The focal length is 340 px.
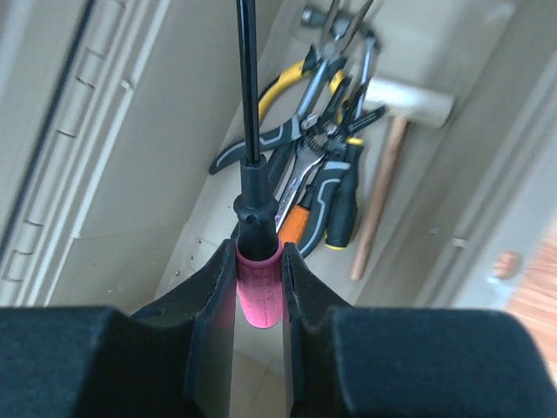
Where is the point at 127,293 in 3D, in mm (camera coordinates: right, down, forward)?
(-139, 82, 315)

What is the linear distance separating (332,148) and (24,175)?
0.229 m

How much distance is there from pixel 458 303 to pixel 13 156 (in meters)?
0.247

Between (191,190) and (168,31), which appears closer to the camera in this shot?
(168,31)

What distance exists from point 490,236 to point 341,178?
0.516 feet

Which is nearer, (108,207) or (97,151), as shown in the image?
(97,151)

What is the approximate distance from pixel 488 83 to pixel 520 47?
1.34 inches

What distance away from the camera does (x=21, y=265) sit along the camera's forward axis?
20.5 centimetres

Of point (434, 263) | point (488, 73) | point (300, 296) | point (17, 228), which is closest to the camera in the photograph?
point (300, 296)

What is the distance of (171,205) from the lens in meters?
0.310

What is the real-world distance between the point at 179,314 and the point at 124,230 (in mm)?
210

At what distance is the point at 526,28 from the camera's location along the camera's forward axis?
8.97 inches

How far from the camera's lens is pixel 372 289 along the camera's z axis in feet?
0.979

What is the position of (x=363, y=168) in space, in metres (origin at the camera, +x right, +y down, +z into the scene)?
(0.084, -0.037, 0.325)

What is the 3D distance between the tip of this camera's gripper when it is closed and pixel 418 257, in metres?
0.115

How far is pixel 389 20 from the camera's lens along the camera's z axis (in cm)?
31.3

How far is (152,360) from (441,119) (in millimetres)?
302

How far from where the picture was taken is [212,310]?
0.294ft

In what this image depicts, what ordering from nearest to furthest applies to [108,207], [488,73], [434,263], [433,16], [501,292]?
[501,292], [434,263], [108,207], [488,73], [433,16]

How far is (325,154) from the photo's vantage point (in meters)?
0.313

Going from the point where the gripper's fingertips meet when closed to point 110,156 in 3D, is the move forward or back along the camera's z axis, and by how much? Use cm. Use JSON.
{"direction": "forward", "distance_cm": 5.9}

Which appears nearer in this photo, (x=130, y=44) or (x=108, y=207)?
(x=130, y=44)

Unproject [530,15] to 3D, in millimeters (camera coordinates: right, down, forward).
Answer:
(177, -134, 234)

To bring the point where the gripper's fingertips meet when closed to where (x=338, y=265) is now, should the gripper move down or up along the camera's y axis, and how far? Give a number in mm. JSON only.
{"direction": "down", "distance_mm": 38}

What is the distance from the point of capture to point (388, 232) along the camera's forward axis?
0.320m

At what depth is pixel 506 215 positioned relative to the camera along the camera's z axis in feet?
0.500

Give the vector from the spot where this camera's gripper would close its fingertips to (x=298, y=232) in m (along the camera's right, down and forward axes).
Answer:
(0.028, 0.005, 0.168)
